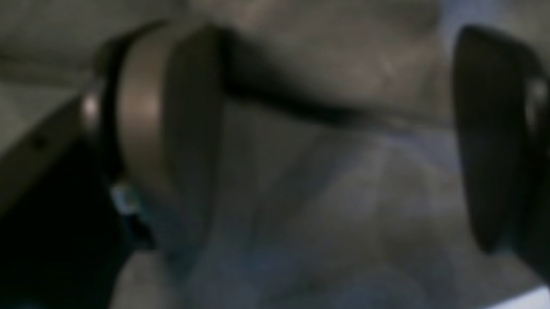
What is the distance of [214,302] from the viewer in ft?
0.37

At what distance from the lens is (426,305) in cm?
11.6

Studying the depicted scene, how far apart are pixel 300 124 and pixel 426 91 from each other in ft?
0.09

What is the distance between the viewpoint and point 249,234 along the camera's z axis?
0.375 feet

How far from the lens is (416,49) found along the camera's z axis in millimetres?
108

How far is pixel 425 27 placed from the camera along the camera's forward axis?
4.23 inches

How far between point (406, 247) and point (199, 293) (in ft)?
0.14

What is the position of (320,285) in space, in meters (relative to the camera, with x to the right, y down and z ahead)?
(0.010, 0.027, 0.114)

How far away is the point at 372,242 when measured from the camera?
114 millimetres

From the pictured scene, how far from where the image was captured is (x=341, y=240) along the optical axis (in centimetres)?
11.4

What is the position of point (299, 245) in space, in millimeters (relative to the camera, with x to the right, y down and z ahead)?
(5, 19, 114)

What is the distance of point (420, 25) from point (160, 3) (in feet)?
0.17

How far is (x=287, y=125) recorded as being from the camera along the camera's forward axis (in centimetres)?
11.7

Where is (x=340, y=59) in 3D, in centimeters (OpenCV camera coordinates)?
(1.4, -2.0, 10.8)

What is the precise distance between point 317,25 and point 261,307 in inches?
2.32

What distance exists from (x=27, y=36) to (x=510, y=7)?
0.324 ft

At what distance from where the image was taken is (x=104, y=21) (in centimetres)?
10.9
